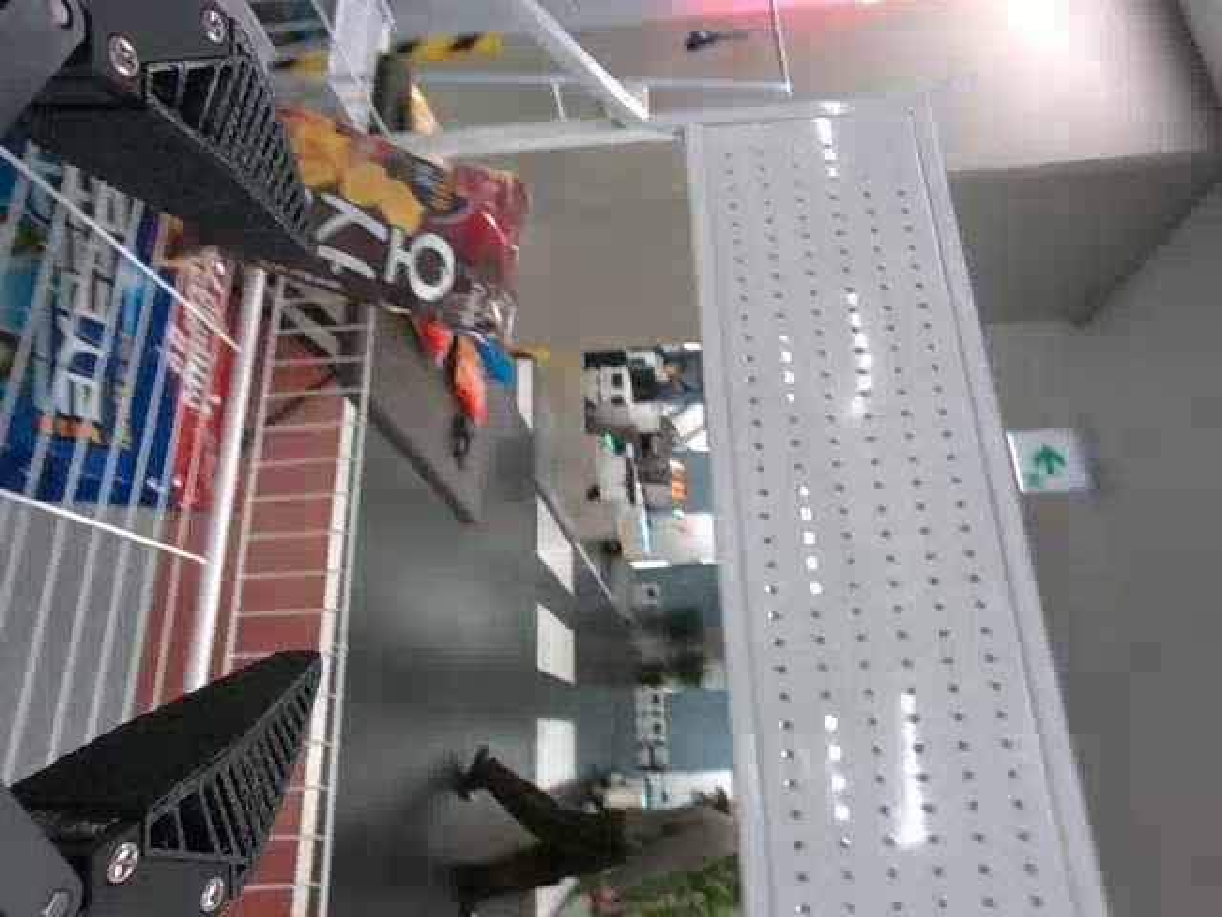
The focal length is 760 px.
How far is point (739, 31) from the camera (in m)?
2.015
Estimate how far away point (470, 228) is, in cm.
56.2
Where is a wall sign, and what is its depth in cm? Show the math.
Pixel: (1051, 463)
Opposite edges: (1047, 429), (1052, 494)
Apparent size = √((1052 − 1047)² + (494 − 429)²) = 65 px
Real size ≈ 20.9 cm
Distance from the camera = focal length × real size ÷ apparent size = 760 × 20.9 ÷ 65 = 244.4 cm
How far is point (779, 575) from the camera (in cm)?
47.0
